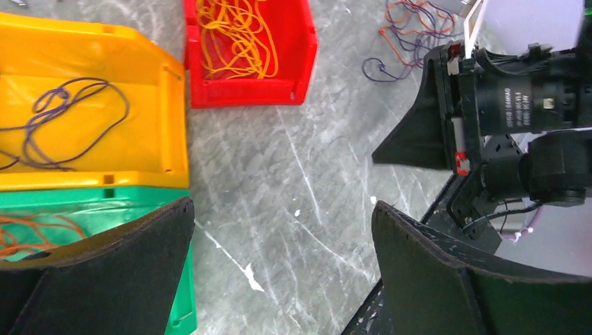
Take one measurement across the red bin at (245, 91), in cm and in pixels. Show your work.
Real size ≈ 12.3 cm
Opposite edges: (185, 54), (316, 52)
Size in the image = √((316 − 185)² + (54 − 52)²) = 131 px
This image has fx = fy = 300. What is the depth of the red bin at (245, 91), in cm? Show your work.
Depth = focal length × real size ÷ size in the image = 300 × 12.3 ÷ 131 = 28.2 cm
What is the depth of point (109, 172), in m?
0.21
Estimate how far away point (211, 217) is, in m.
0.30
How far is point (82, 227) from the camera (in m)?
0.26
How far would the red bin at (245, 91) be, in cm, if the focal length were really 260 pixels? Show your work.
Depth = focal length × real size ÷ size in the image = 260 × 12.3 ÷ 131 = 24.4 cm
